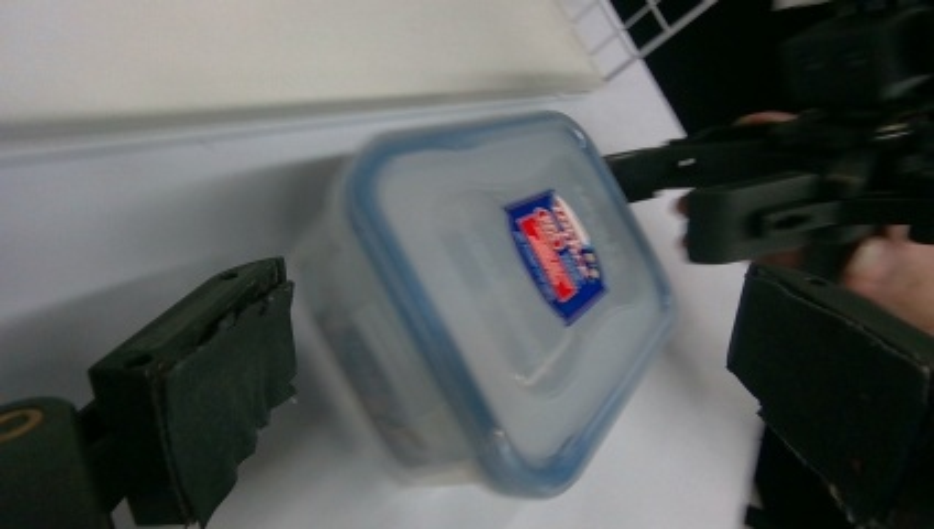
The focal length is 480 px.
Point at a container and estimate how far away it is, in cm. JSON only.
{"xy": [494, 298], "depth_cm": 11.3}
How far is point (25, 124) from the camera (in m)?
0.101
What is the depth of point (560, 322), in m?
0.129
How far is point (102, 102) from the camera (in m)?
0.106
